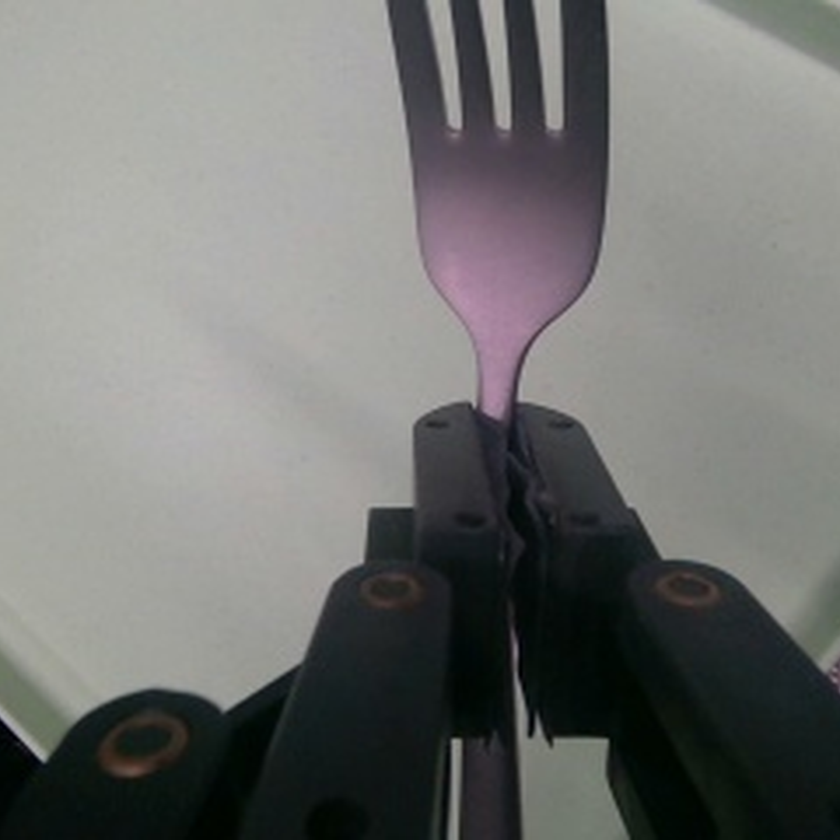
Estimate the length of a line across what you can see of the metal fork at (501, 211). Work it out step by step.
Real size ≈ 2.4 cm
Opposite edges: (418, 211), (603, 211)
Apparent size = 603 - 418 = 185 px
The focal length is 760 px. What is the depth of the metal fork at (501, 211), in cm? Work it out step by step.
Depth = focal length × real size / apparent size = 760 × 2.4 / 185 = 9.9 cm
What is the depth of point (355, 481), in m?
0.203
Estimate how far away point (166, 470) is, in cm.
21.5
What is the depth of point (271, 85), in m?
0.218
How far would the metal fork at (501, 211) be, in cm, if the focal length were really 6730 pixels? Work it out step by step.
Depth = focal length × real size / apparent size = 6730 × 2.4 / 185 = 87.3 cm
